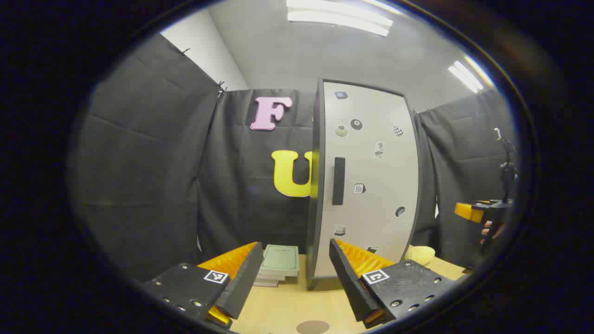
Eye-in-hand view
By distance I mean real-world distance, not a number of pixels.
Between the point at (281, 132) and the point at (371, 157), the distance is 707 mm.
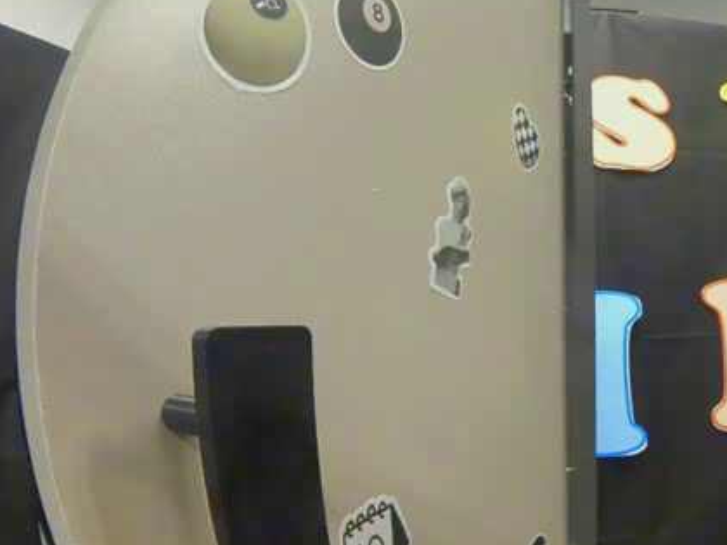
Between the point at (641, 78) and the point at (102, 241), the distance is 1100 mm.
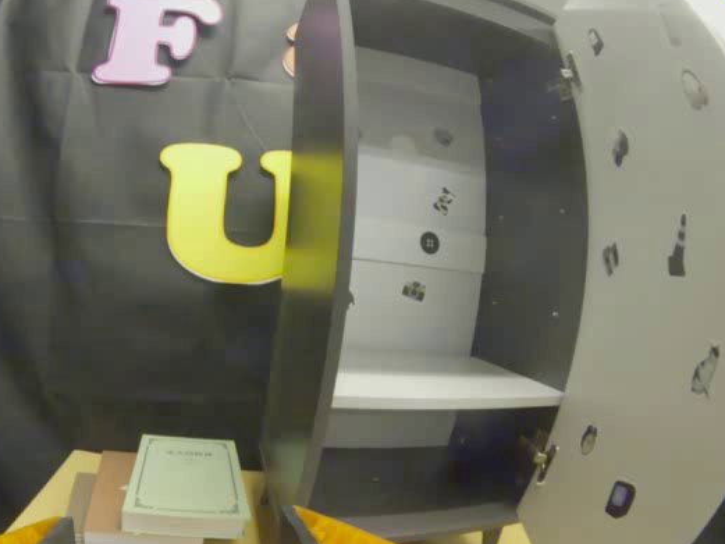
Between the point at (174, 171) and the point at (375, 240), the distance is 428 mm.
